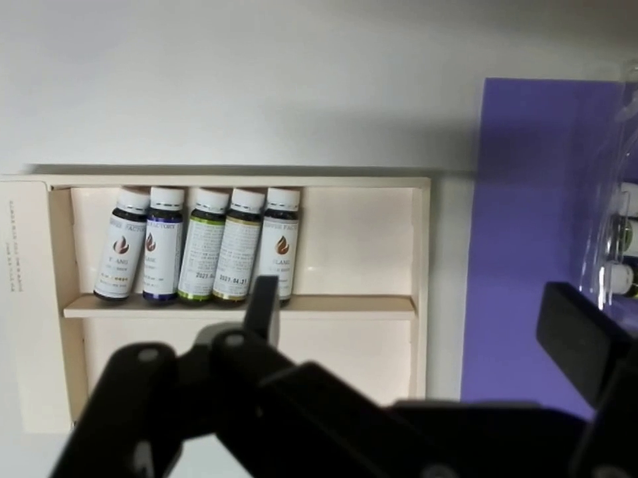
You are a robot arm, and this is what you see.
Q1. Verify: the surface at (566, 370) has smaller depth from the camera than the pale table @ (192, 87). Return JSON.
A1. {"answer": true}

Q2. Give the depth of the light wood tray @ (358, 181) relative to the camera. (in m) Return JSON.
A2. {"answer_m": 0.328}

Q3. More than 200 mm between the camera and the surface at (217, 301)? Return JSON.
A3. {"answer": true}

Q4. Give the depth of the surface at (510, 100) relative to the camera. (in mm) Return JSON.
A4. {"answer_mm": 331}

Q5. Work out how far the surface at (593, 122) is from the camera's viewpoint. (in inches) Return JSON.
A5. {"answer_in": 13.0}

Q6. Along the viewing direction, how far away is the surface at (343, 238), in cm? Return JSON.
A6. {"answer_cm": 34.9}

